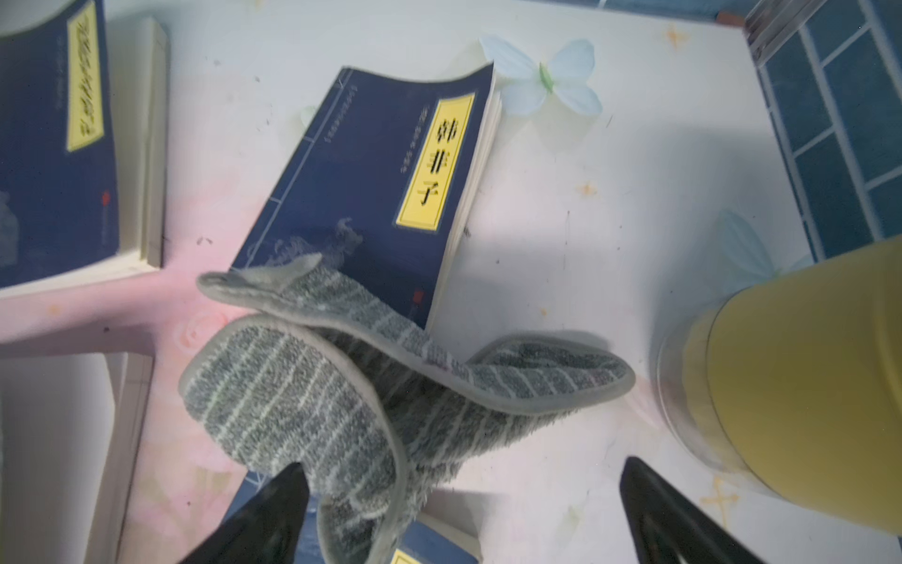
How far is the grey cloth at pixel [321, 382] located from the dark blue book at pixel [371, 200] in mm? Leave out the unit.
127
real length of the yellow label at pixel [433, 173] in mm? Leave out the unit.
98
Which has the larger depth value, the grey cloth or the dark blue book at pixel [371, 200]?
dark blue book
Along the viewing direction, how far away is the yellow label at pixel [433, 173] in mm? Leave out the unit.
213
